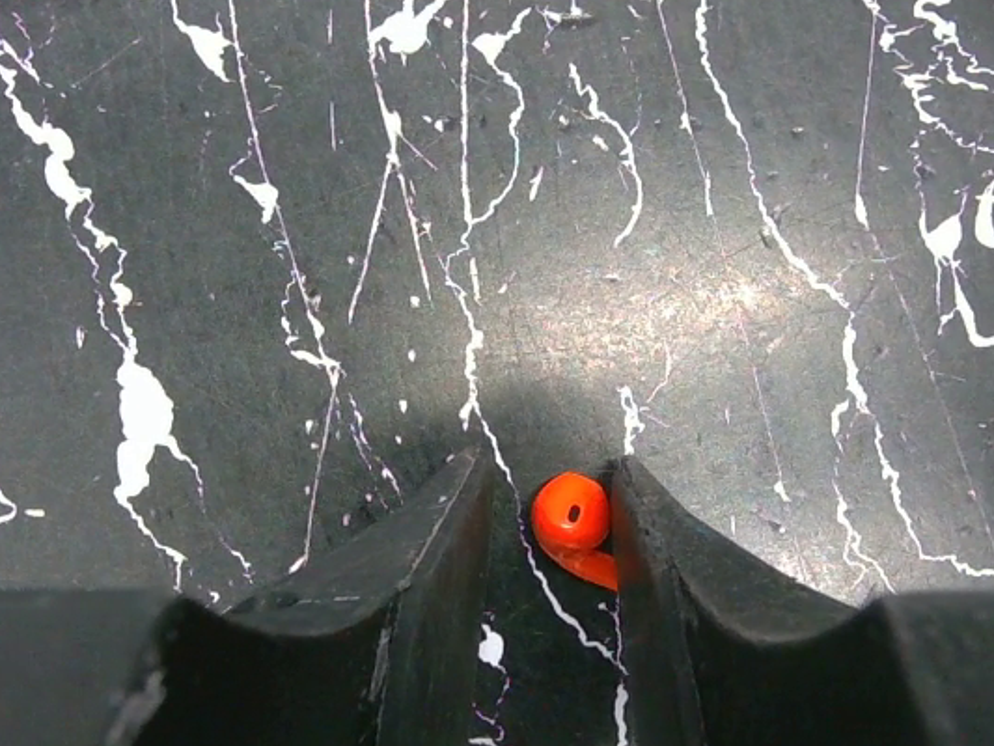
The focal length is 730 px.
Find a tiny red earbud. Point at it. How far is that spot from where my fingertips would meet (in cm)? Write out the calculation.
Where the fingertips would meet: at (549, 473), depth: about 14.9 cm
Tiny red earbud: at (569, 510), depth: about 14.5 cm
Forward = object depth - fingertip depth = 14.5 - 14.9 = -0.4 cm
Right of the fingertips: about 0.4 cm
Down from the fingertips: about 0.7 cm
Straight-line distance = sqrt(forward^2 + right^2 + down^2) = sqrt((-0.4)^2 + 0.4^2 + 0.7^2) = 0.9 cm
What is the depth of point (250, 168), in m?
0.152
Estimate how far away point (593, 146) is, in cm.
15.6
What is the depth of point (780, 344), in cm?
15.6
